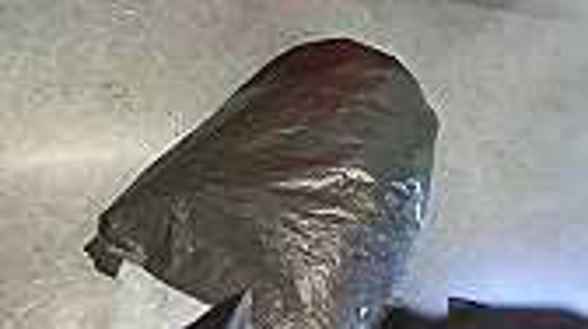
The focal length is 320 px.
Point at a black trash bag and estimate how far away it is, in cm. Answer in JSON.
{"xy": [271, 211], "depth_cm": 20.9}
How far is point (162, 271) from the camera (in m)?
0.203
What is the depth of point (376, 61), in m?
0.317
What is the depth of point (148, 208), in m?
0.221
